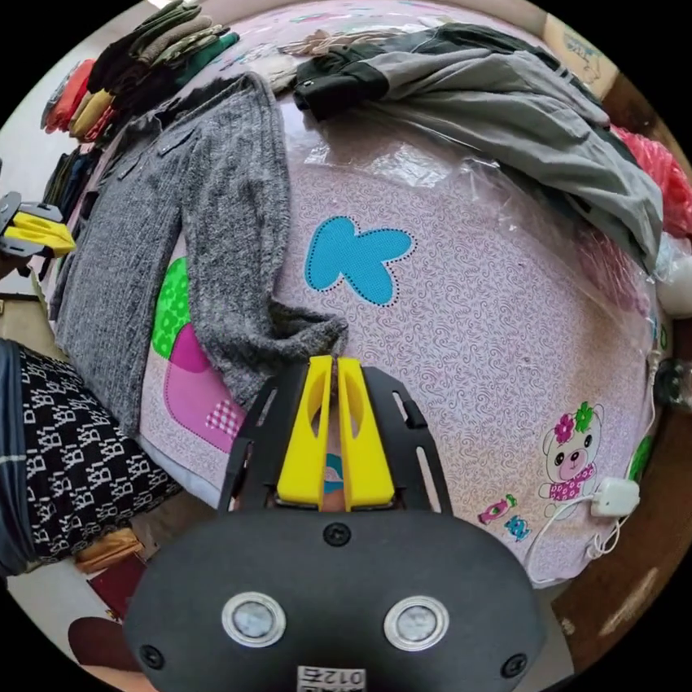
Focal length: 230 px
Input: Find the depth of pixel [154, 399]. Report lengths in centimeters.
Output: about 24.7 centimeters
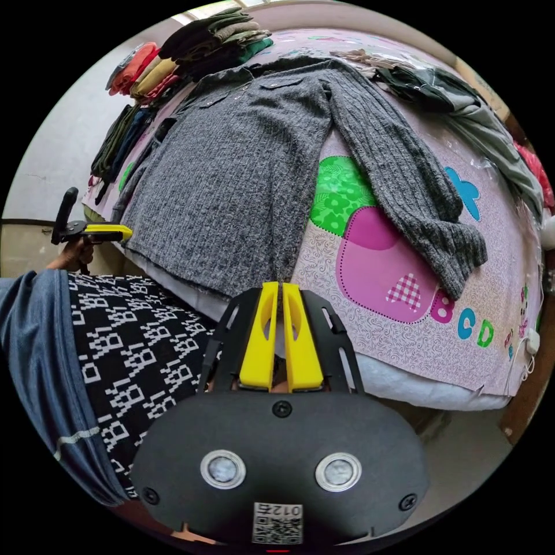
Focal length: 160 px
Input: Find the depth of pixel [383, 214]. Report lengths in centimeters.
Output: about 12.4 centimeters
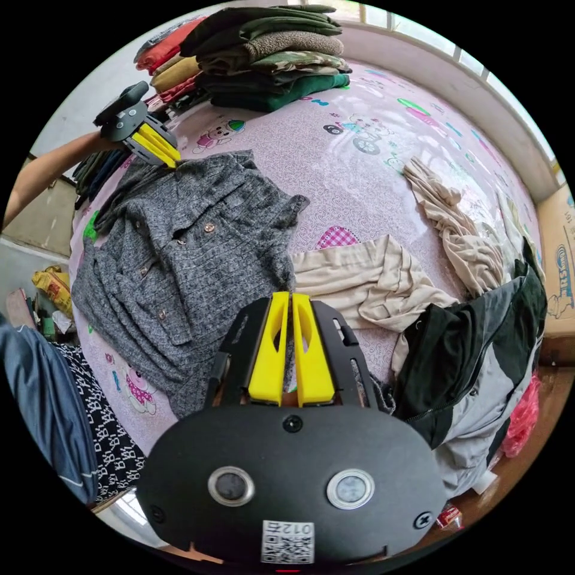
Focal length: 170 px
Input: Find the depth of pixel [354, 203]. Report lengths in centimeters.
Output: about 26.1 centimeters
